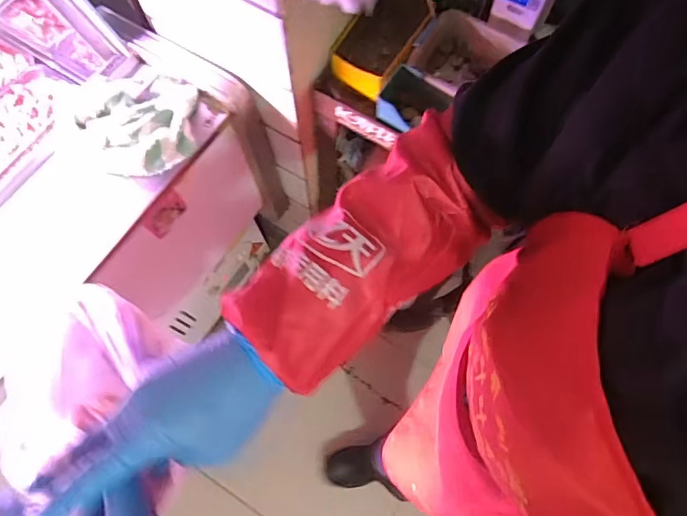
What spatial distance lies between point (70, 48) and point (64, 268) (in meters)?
0.608

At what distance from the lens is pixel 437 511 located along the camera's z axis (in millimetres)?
685

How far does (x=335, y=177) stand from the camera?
3.440ft

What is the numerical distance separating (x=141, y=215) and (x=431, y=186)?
54.8 centimetres

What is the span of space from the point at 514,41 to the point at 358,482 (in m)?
1.099

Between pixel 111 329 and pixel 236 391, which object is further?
pixel 111 329

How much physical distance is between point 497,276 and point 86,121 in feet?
2.116

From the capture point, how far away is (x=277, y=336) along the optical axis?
324 mm

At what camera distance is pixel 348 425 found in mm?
1375

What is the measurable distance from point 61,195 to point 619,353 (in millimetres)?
790

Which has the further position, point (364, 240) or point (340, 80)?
point (340, 80)

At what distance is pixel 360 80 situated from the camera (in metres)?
0.752

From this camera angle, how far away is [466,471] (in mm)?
579

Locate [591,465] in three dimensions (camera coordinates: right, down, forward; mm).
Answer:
(120, 100, 235)

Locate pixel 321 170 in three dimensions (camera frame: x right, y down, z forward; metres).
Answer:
(-0.047, -0.184, 1.026)

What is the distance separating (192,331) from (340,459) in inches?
20.65

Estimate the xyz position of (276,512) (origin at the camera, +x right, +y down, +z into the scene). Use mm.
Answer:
(-176, 668, 1287)

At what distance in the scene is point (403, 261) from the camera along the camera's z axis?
0.357m

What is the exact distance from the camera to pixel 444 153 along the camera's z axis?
358mm

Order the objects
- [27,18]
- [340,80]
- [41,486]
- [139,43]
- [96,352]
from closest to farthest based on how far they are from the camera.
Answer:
[41,486] < [96,352] < [340,80] < [139,43] < [27,18]

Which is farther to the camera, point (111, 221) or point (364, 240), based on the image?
point (111, 221)

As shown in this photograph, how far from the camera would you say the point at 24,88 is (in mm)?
1081

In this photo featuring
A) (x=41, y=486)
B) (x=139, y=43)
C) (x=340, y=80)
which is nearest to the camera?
(x=41, y=486)
